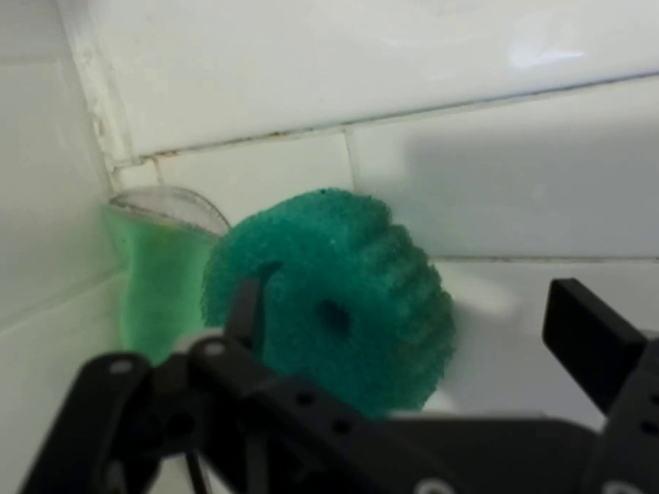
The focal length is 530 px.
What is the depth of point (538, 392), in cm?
19.5
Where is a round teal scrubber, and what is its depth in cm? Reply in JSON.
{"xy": [358, 306], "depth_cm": 17.1}
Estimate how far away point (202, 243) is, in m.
0.244
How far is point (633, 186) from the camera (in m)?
0.160
